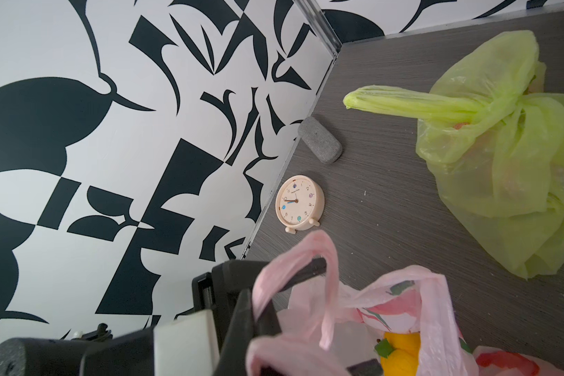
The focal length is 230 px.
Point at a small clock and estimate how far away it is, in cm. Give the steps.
Position in the image: (299, 208)
Opposite edges: (275, 210), (323, 195)
Apparent span = √((323 − 275)² + (210 − 195)²) = 50 px
True span ≈ 13.1 cm
Distance = focal length × true span ÷ apparent span = 230 × 13.1 ÷ 50 = 60.3 cm
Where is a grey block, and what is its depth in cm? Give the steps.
Position in the image: (317, 137)
Opposite edges: (310, 148), (328, 131)
Apparent span = √((328 − 310)² + (148 − 131)²) = 25 px
True span ≈ 6.0 cm
Distance = focal length × true span ÷ apparent span = 230 × 6.0 ÷ 25 = 55.2 cm
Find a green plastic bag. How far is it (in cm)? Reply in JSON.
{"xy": [512, 147], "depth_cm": 22.3}
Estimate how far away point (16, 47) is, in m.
0.368
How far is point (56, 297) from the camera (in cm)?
47.9
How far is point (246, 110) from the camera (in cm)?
64.2
